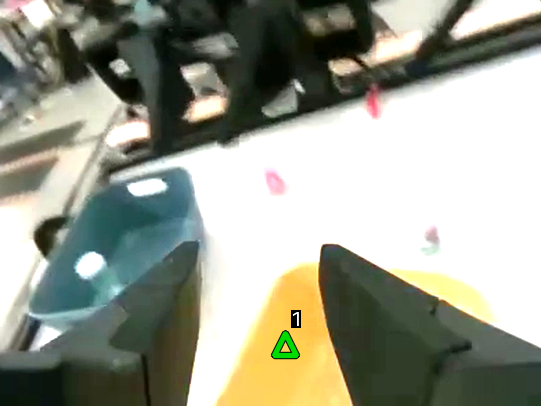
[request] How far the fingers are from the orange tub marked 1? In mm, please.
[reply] I'd put it at 244 mm.
